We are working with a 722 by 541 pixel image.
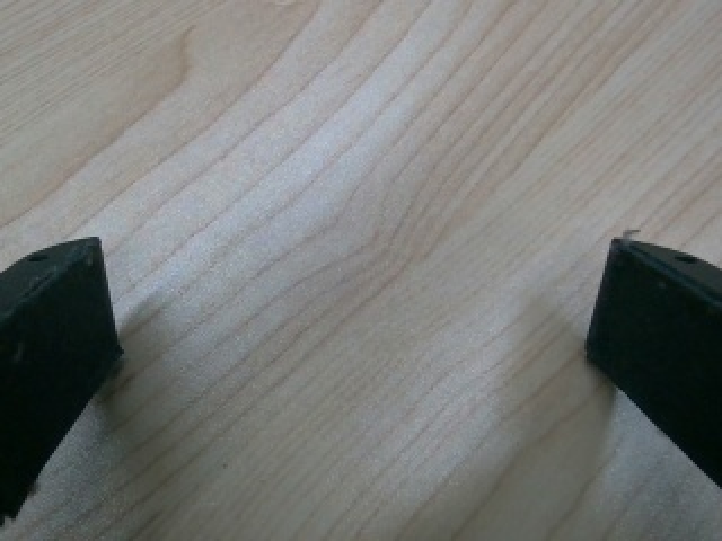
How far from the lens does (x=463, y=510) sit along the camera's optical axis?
0.11 metres

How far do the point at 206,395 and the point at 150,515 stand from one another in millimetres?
29

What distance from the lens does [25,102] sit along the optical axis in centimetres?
13.5

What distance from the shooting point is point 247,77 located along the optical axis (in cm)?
14.3

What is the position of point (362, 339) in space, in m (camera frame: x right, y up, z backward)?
(0.000, -0.017, -0.123)

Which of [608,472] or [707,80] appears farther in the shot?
[707,80]

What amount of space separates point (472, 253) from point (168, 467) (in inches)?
3.62

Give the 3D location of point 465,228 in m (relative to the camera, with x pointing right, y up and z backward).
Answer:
(0.028, 0.011, -0.134)

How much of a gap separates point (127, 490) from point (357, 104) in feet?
0.39

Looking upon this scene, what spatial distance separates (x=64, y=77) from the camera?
13.8 cm

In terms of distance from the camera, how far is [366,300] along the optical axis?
4.94 inches

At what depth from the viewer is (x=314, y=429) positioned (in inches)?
4.54

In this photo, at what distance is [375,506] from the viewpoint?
112 millimetres

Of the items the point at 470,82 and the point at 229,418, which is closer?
the point at 229,418

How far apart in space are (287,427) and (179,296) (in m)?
0.04

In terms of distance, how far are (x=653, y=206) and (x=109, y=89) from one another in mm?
158

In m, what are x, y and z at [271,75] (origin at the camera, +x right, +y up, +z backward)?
(-0.027, 0.058, -0.145)

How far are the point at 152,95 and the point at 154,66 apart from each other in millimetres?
11

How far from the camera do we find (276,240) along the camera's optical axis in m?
0.13

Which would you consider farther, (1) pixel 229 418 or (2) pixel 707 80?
(2) pixel 707 80

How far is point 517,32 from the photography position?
158mm
